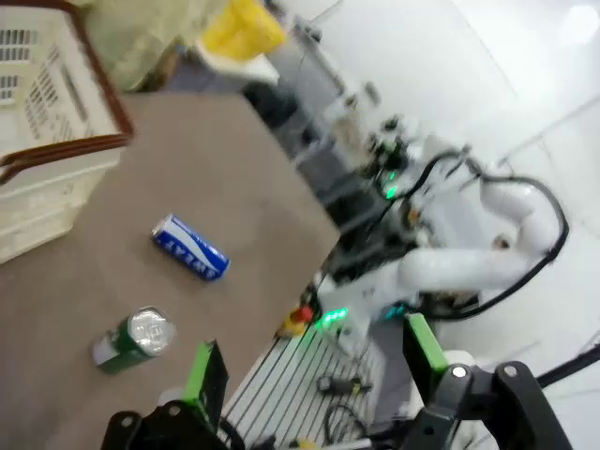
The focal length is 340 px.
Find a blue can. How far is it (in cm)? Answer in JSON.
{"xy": [172, 233], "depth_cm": 52.5}
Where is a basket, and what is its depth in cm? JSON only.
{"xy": [66, 127], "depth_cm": 33.5}
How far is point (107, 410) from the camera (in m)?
0.335
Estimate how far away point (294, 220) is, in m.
1.099
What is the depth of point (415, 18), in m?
2.966
